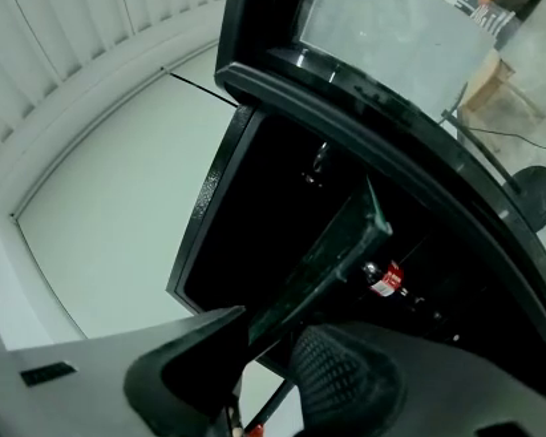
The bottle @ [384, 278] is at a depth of 27.6 centimeters.
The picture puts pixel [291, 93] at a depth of 11.2 centimeters.
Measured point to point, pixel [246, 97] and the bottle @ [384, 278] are 30.2 centimeters apart.
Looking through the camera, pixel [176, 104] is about 122.4 centimeters away.
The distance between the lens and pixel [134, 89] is 120.0 centimeters.
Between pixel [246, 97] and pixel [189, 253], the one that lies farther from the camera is pixel [189, 253].
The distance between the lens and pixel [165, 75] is 130.5 centimeters.
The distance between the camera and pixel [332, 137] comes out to 11.5 centimeters.
